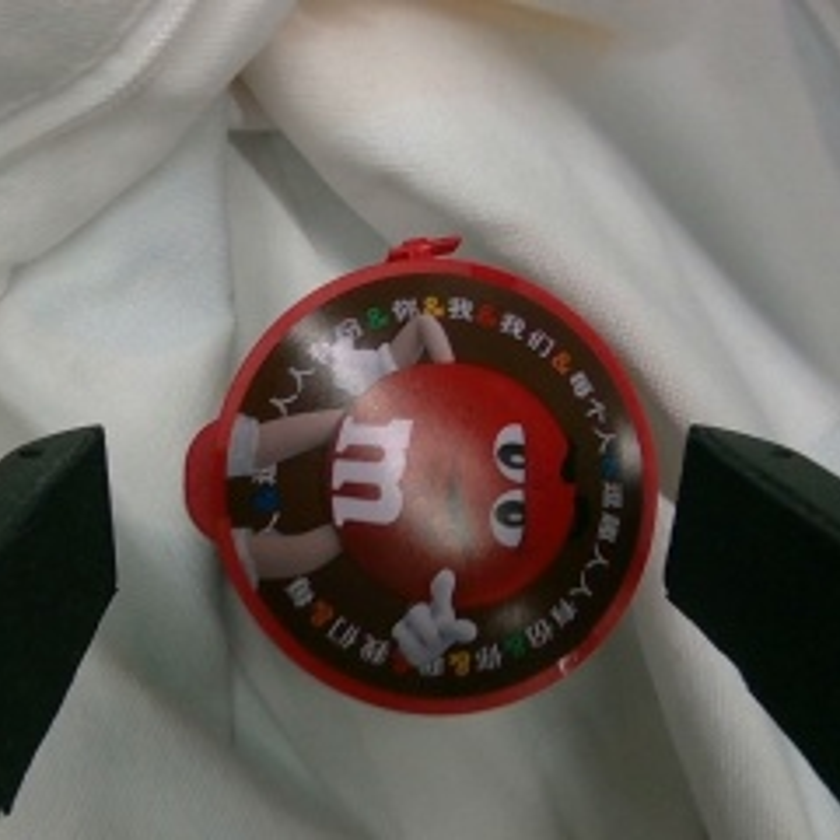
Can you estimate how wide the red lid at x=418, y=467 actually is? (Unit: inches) Approximately 2.5 in.
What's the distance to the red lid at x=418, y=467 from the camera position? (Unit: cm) Approximately 10.3 cm.
